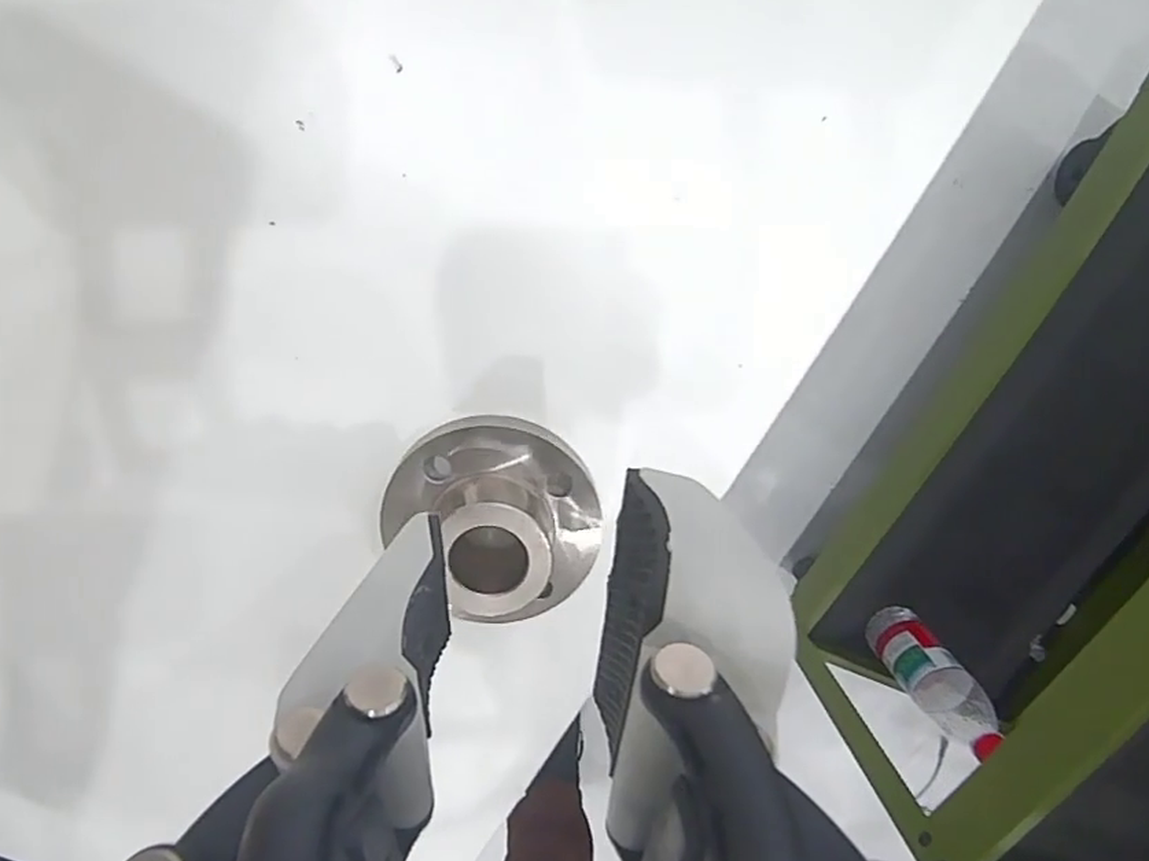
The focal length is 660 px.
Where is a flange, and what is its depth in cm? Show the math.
Position in the image: (485, 456)
Edges: (420, 439), (573, 592)
Apparent span = √((573 − 420)² + (592 − 439)²) = 216 px
Physical span ≈ 5.4 cm
Distance from the camera = focal length × physical span / apparent span = 660 × 5.4 / 216 = 16.5 cm
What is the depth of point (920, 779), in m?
1.063
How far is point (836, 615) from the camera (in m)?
0.759
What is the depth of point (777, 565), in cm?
86.0
